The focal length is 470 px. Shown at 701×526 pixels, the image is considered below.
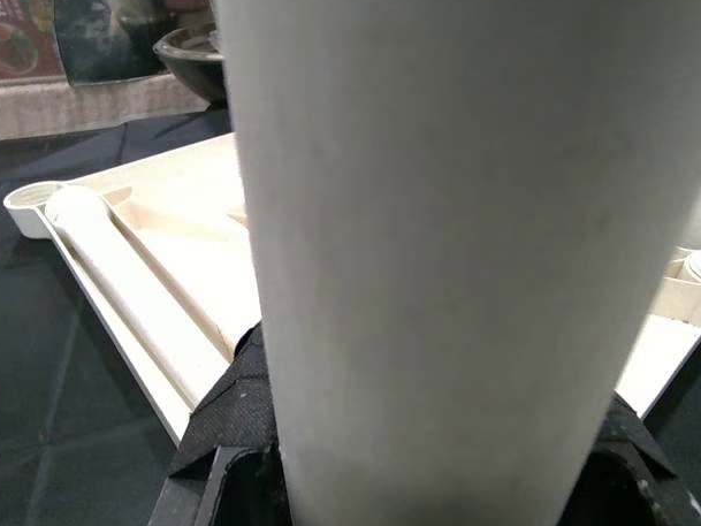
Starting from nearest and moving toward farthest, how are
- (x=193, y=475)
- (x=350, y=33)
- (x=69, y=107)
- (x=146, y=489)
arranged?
1. (x=350, y=33)
2. (x=193, y=475)
3. (x=146, y=489)
4. (x=69, y=107)

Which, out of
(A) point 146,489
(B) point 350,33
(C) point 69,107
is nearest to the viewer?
(B) point 350,33

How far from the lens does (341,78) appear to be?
1.62 inches

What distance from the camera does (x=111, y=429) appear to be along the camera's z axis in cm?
22.5

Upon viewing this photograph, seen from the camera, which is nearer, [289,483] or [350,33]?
[350,33]

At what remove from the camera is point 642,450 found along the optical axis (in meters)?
0.063

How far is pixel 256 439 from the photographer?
0.201ft

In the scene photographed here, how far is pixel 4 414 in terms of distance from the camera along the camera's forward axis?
0.235 metres

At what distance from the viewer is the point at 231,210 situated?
0.369m

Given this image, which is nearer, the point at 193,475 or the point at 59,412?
the point at 193,475

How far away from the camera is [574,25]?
3.7cm

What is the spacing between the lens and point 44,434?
0.738 feet

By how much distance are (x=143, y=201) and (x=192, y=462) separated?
353mm

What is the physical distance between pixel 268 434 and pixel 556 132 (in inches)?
1.95

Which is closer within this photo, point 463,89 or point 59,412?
point 463,89

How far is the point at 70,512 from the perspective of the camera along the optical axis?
0.194 m

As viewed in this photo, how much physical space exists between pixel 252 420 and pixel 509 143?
48 millimetres

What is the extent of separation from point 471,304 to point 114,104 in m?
0.941

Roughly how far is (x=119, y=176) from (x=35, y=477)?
24.4 cm

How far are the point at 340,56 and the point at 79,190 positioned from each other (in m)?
0.376

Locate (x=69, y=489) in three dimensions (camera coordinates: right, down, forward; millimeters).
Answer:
(-121, 98, 202)

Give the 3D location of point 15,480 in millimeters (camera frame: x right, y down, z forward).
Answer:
(-148, 96, 207)

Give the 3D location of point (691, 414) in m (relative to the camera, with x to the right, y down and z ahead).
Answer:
(0.161, 0.072, 0.219)
